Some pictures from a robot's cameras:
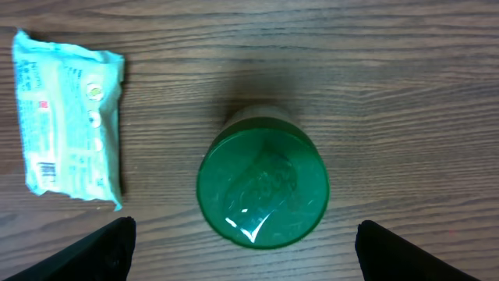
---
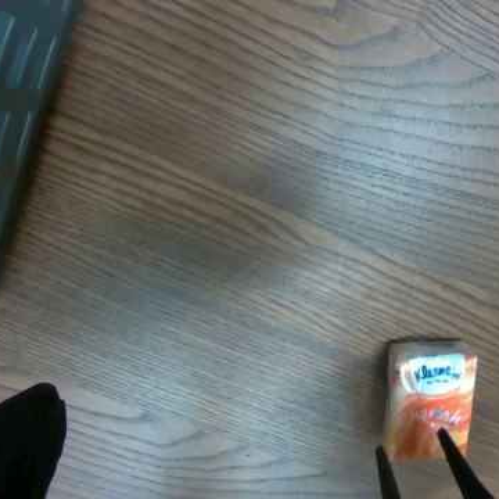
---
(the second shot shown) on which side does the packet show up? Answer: right
